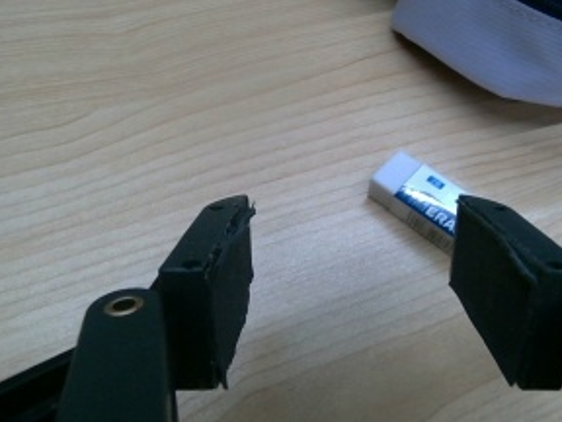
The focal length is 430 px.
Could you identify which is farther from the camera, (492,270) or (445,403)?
(445,403)

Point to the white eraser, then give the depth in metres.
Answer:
(416, 200), 0.132 metres

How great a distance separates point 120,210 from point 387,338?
96mm

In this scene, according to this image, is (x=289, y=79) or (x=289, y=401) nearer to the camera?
(x=289, y=401)

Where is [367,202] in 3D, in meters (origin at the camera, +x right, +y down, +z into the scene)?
(0.030, -0.003, 0.146)

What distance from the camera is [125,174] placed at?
6.10 inches

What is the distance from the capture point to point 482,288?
0.270 ft

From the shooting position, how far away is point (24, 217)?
147 millimetres

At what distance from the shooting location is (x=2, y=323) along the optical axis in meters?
0.128

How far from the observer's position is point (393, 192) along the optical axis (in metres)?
0.135

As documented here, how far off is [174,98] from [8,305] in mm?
93

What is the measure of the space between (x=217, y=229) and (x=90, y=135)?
0.105m

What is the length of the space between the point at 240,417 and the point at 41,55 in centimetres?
17.3

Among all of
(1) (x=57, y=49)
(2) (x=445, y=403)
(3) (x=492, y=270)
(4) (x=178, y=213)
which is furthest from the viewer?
(1) (x=57, y=49)

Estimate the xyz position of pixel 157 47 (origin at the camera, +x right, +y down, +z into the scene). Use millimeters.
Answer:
(-55, -73, 192)

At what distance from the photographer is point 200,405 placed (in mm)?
114

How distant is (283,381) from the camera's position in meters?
0.116

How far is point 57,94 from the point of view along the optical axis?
17.7 cm
